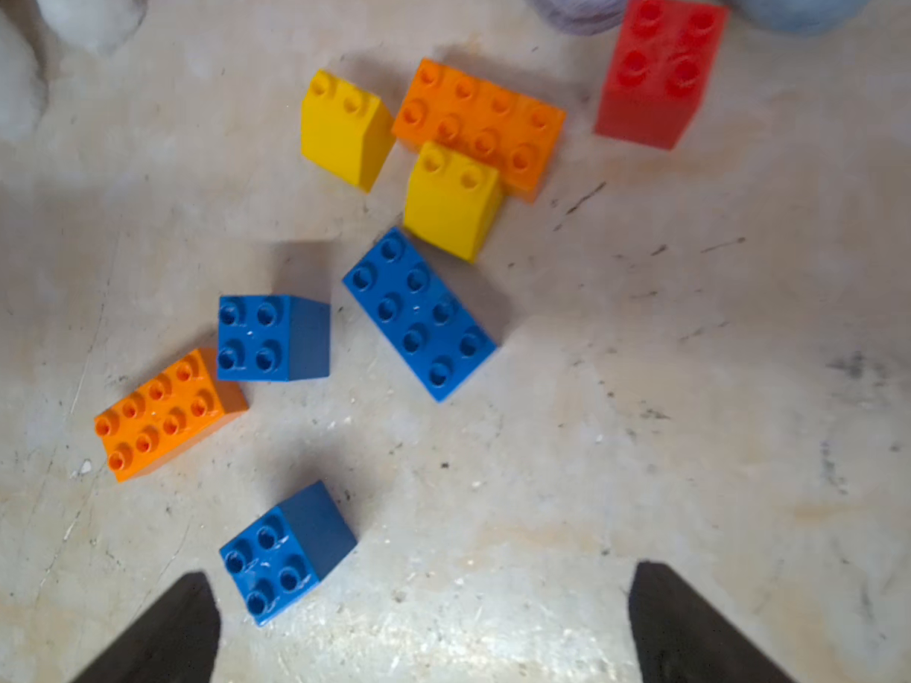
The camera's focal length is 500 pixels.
### To drag a selection box from the center of the orange brick @ [183, 405] to the center of the long blue brick @ [401, 293] in top-origin pixel coordinates, would the y displacement be negative or positive?
negative

### If the orange brick @ [183, 405] were nudged slightly to the right in the image, would the gap between it and the long blue brick @ [401, 293] in the photo shrink?
yes

### After an up-down flip of the picture, where would the long blue brick @ [401, 293] sit relative to the orange brick @ [183, 405]: left or right?
right

